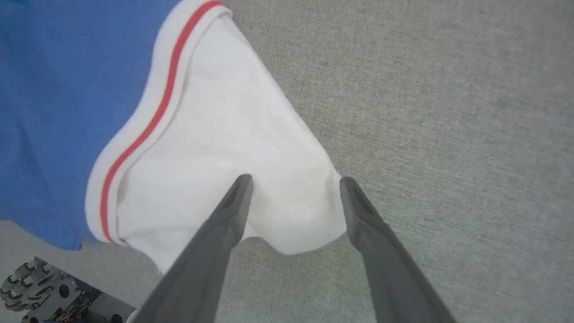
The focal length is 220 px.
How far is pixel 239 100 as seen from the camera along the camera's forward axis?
0.119 m

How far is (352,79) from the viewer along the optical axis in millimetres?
112

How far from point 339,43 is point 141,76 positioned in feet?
0.364

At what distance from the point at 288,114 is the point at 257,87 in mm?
22

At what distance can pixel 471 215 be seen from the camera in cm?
10.5

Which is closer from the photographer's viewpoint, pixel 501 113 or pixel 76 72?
pixel 501 113

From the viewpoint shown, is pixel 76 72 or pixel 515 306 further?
pixel 76 72

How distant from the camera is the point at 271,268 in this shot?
0.123 metres

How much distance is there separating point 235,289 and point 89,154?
0.119 m

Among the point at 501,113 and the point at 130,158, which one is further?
the point at 130,158

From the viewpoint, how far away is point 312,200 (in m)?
0.115

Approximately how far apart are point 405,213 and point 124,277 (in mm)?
177

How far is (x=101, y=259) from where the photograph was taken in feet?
0.474

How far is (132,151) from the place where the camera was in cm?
12.6

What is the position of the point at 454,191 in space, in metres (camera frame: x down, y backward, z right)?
(0.015, -0.106, 0.081)

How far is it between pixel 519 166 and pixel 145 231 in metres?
0.206

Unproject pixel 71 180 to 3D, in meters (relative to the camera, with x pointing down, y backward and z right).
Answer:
(0.012, -0.133, -0.135)

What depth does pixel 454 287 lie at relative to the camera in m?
0.107

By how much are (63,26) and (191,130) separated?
0.108 m

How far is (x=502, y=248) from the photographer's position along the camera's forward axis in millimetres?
103

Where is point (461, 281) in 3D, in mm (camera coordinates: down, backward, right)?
(60, -107, 87)
